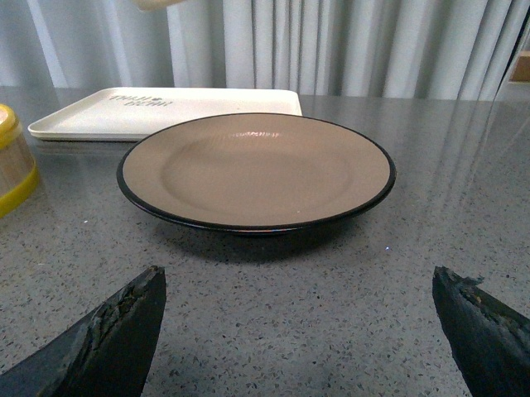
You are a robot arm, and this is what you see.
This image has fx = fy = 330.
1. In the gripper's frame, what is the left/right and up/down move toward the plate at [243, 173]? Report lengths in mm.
29 mm left, 66 mm down.
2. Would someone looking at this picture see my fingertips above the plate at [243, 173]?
No.
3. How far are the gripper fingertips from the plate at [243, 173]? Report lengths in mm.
227 mm.
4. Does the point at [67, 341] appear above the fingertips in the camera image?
No.
